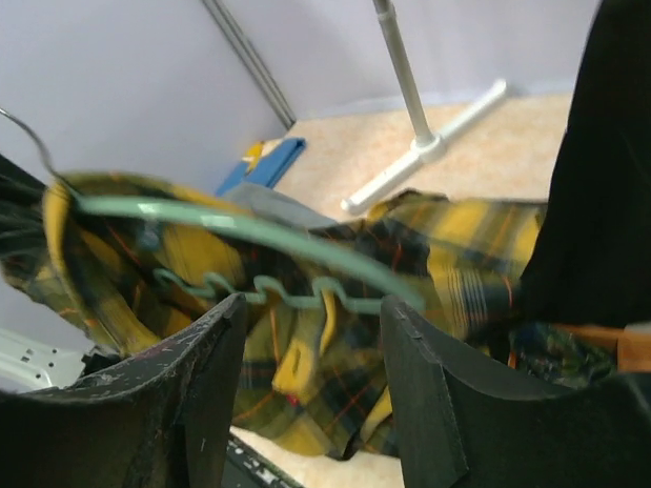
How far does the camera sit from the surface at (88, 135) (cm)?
Close to 80.3 centimeters.

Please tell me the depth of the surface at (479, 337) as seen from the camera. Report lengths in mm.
Approximately 348 millimeters.

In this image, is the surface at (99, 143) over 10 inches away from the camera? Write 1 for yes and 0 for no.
1

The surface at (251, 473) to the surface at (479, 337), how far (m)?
Just about 0.339 meters.

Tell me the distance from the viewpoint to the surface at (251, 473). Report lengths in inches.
Looks like 19.8 inches.

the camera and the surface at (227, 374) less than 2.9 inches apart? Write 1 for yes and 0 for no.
0

